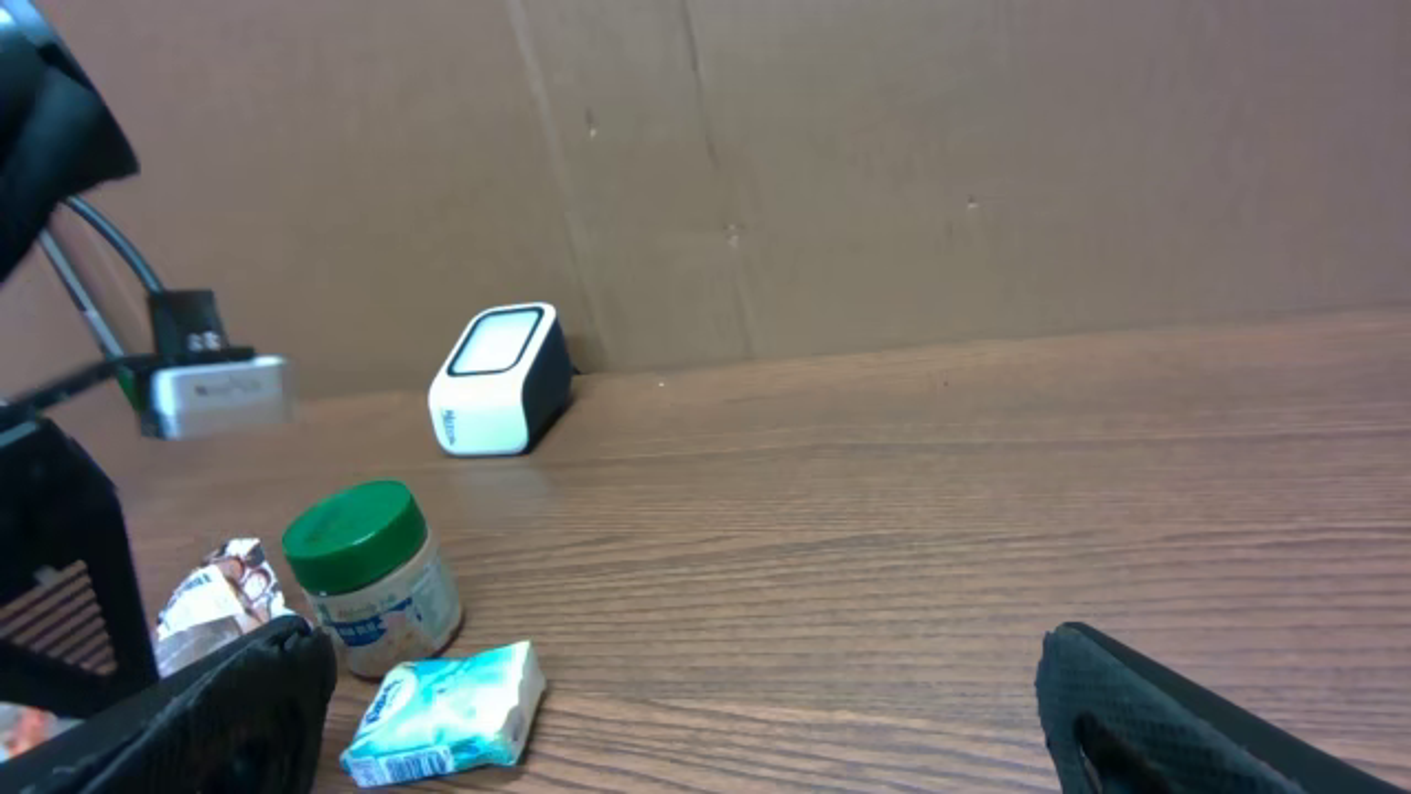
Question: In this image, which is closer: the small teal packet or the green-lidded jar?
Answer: The small teal packet

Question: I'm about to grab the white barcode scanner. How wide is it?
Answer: About 4.6 in

